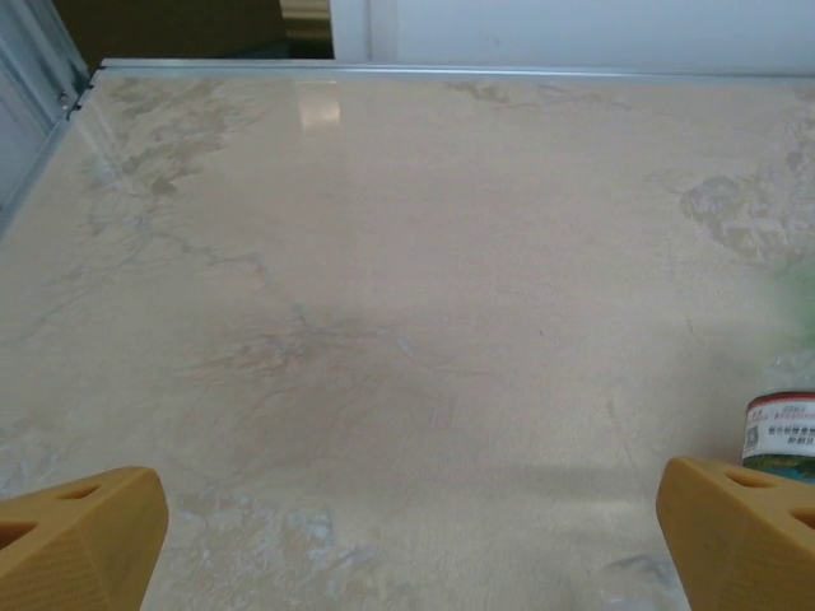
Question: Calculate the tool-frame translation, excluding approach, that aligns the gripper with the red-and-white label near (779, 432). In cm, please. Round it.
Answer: Shift 15cm right and 6cm down.

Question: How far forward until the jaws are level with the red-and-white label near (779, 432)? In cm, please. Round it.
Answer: Looks like 9cm.

